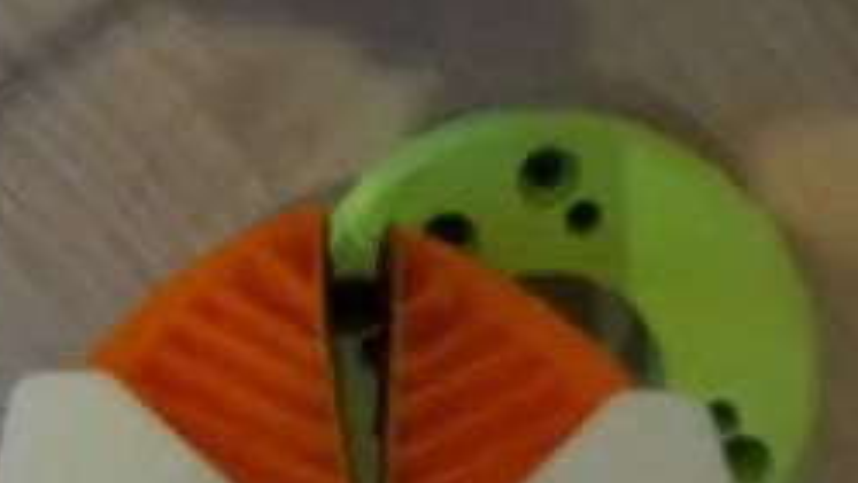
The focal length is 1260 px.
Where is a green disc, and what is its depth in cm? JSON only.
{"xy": [697, 298], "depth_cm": 21.3}
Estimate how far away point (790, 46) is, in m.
0.21
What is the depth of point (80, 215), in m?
0.23
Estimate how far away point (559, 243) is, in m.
0.21
